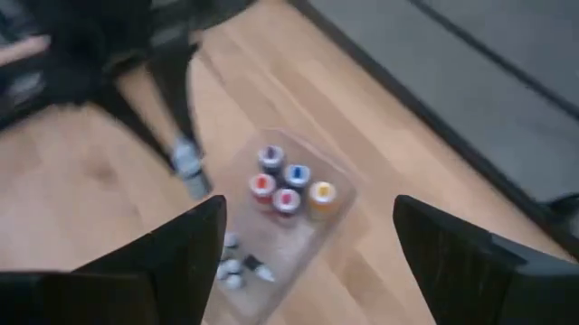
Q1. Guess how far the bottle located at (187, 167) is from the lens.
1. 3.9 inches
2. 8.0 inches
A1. 2. 8.0 inches

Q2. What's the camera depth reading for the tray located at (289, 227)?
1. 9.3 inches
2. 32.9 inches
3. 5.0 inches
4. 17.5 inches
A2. 4. 17.5 inches

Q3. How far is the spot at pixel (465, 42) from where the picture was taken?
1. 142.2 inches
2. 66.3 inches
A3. 2. 66.3 inches

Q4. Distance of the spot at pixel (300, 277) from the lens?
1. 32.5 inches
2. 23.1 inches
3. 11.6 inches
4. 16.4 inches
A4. 4. 16.4 inches

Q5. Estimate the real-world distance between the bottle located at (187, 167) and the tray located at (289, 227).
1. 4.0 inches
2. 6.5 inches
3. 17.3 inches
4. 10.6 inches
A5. 4. 10.6 inches

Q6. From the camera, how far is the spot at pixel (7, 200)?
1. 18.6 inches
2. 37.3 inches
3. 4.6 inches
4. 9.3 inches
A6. 1. 18.6 inches

